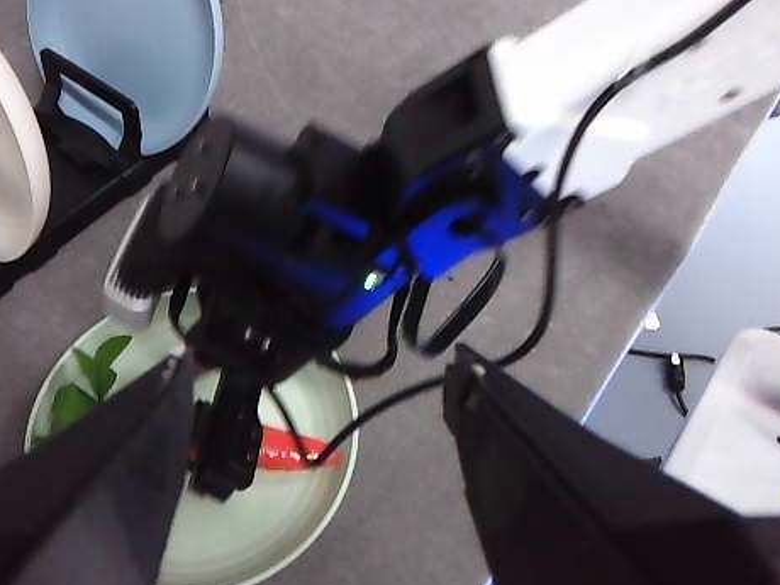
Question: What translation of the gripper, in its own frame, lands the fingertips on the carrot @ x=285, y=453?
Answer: 25 mm left, 237 mm down and 295 mm forward

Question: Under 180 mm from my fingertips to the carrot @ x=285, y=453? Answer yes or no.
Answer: no

